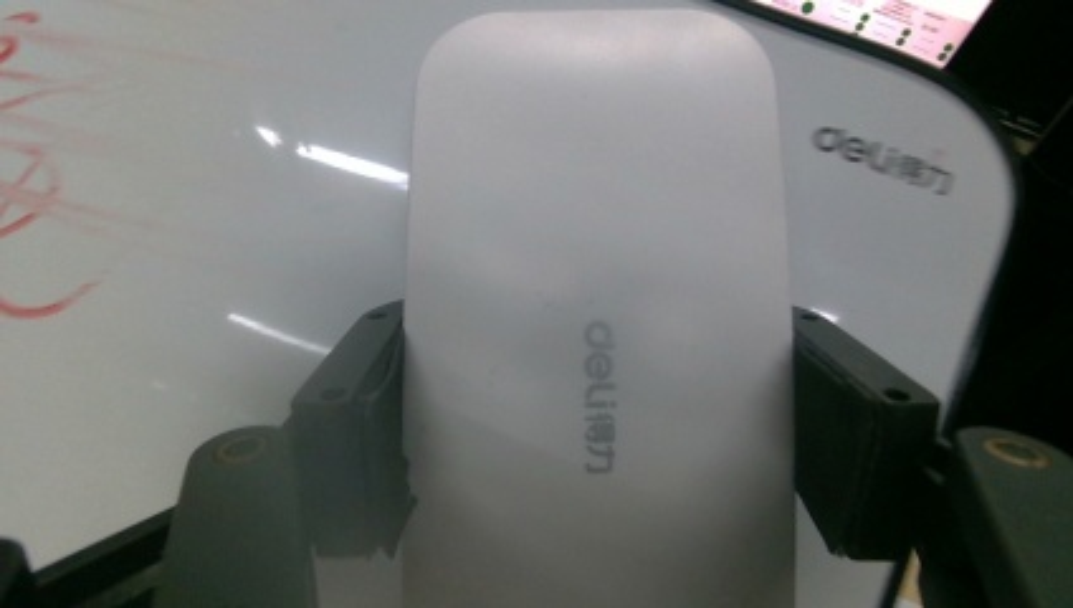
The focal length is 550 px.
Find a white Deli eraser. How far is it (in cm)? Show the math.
Location: (598, 323)
Opposite edges: (406, 309), (788, 309)
Apparent size = 788 − 406 = 382 px
Actual size ≈ 5.9 cm
Distance = focal length × actual size ÷ apparent size = 550 × 5.9 ÷ 382 = 8.5 cm
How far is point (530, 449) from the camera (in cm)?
8.2
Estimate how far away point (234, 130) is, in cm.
12.4
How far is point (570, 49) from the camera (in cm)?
9.1
